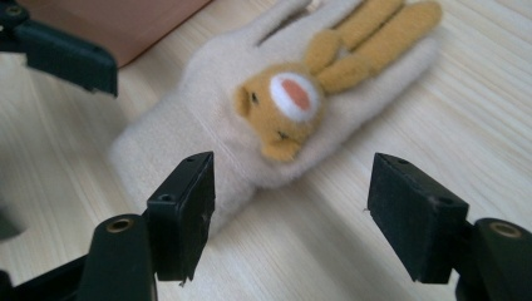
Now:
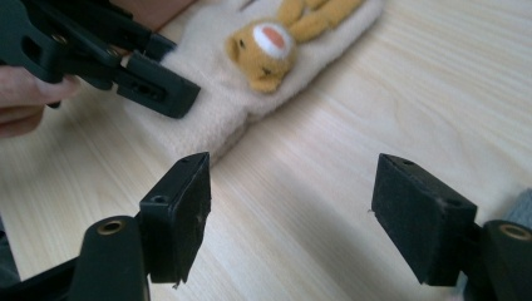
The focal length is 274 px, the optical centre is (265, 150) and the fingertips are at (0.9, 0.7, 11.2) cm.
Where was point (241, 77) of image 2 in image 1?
[252, 137]
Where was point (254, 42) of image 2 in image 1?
[269, 98]
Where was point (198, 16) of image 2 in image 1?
[206, 47]
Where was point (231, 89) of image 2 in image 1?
[237, 152]
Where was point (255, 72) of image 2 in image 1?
[268, 134]
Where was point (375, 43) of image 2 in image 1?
[425, 96]
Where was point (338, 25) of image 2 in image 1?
[380, 73]
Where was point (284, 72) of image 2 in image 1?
[306, 136]
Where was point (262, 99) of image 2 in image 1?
[276, 171]
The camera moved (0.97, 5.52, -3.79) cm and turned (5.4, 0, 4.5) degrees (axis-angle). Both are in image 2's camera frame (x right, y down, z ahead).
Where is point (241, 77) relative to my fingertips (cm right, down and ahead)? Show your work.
Match in image 1: (252, 137)
Lens distortion: small
With the camera's turn undone = (252, 137) rotated by (-5.4, 0, -4.5) degrees = (252, 164)
Disparity in y = 164 - 77 = 87 px
Pixels from centre = 164 - 150 = 14 px
Depth = (focal length · move down - pixels from centre · move ahead) / disparity = (274 · 5.52 - 14 · (-3.79)) / 87 = (1512.48 - (-53.06)) / 87 = 1565.54 / 87 = 18.0 cm
Right of the camera = (x - centre x) · depth / focal length = (241 - 265) · 18.0 / 274 = -1.6 cm
Down from the camera = (y - centre y) · depth / focal length = (77 - 150) · 18.0 / 274 = -4.8 cm
Offset = (right, down, depth) - fingertips = (-1.6, -4.8, 18.0) - (0.9, 0.7, 11.2) = (-2.5, -5.5, 6.8) cm
Between the fingers? no
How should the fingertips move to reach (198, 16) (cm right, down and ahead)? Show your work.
Match in image 1: (206, 47)
Lens distortion: small
With the camera's turn undone = (206, 47) rotated by (-5.4, 0, -4.5) degrees = (201, 80)
Disparity in y = 80 - 16 = 64 px
Pixels from centre = 80 - 150 = -70 px
Depth = (focal length · move down - pixels from centre · move ahead) / disparity = (274 · 5.52 - (-70) · (-3.79)) / 64 = (1512.48 - 265.3) / 64 = 1247.18 / 64 = 19.5 cm
Right of the camera = (x - centre x) · depth / focal length = (198 - 265) · 19.5 / 274 = -4.8 cm
Down from the camera = (y - centre y) · depth / focal length = (16 - 150) · 19.5 / 274 = -9.5 cm
Offset = (right, down, depth) - fingertips = (-4.8, -9.5, 19.5) - (0.9, 0.7, 11.2) = (-5.7, -10.2, 8.3) cm
Between the fingers? no
